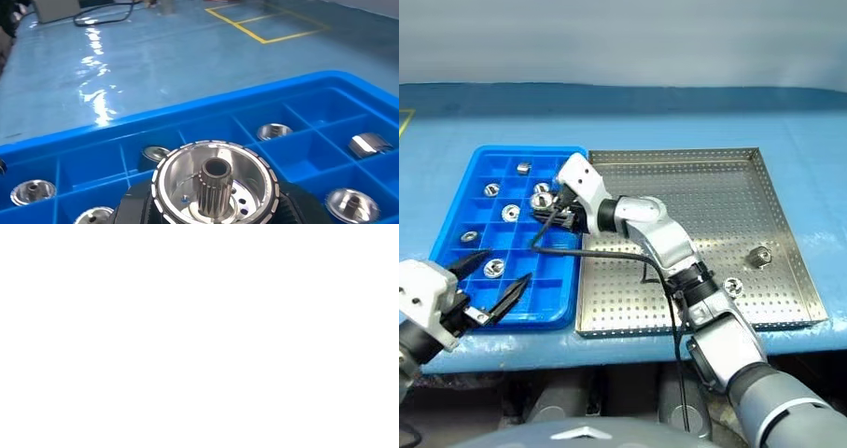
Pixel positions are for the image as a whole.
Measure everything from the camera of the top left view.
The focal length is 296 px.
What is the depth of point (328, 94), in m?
0.253
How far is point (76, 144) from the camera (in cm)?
22.7
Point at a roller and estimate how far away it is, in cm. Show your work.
Pixel: (215, 195)
Edges: (158, 218), (278, 191)
Apparent size = √((278 − 158)² + (218 − 191)²) = 123 px
Real size ≈ 3.4 cm
Distance = focal length × real size ÷ apparent size = 296 × 3.4 ÷ 123 = 8.2 cm
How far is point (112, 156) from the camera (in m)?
0.239
